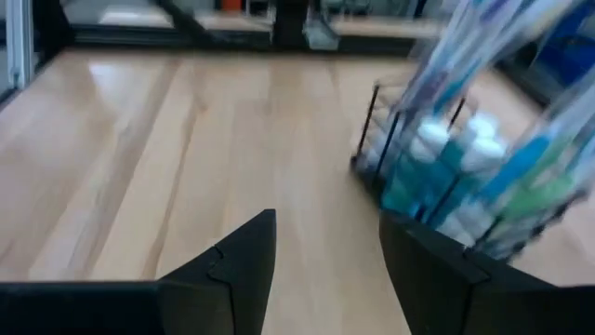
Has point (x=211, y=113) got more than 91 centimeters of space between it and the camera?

no

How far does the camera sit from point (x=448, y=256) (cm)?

6.8 centimeters

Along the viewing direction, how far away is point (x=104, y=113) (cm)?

36.5 centimeters

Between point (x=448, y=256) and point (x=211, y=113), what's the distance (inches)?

14.0 inches

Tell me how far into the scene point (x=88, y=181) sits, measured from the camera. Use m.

0.289 meters

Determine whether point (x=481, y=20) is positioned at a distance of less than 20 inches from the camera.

yes

